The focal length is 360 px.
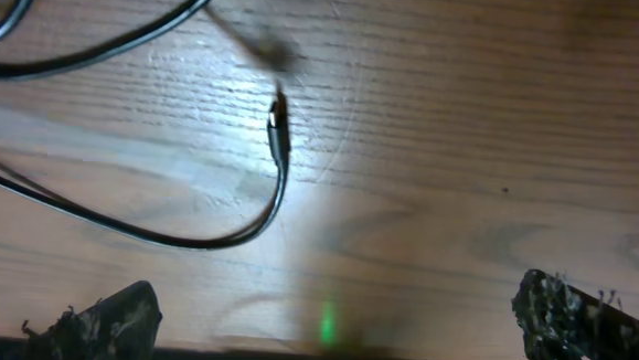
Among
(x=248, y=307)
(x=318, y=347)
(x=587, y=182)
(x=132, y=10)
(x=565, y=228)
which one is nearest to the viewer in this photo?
(x=132, y=10)

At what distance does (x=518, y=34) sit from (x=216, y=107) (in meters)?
0.12

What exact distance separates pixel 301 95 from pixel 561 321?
114 millimetres

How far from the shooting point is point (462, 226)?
19.7cm

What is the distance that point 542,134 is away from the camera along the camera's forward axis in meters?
0.15

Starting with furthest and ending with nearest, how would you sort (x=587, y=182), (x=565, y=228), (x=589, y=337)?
(x=565, y=228), (x=587, y=182), (x=589, y=337)

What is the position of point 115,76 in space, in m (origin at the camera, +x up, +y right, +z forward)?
(0.042, -0.083, 0.146)

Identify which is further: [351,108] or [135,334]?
[351,108]

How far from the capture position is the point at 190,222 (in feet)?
0.67

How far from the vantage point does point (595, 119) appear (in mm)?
150

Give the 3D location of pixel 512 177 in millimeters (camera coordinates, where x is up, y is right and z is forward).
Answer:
(1, 94, 172)

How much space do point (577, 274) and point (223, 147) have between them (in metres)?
0.23

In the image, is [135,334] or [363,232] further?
[363,232]

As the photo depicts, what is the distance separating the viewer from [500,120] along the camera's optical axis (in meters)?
0.15

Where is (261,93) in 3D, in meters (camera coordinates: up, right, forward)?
(0.036, -0.024, 0.148)

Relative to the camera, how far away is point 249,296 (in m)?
0.25

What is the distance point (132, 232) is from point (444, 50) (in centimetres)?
19.0

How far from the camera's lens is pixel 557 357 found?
0.08m

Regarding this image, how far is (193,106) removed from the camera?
15.4cm

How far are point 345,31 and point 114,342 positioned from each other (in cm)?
11.7

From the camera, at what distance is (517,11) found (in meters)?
0.12

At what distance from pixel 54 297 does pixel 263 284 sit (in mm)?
159
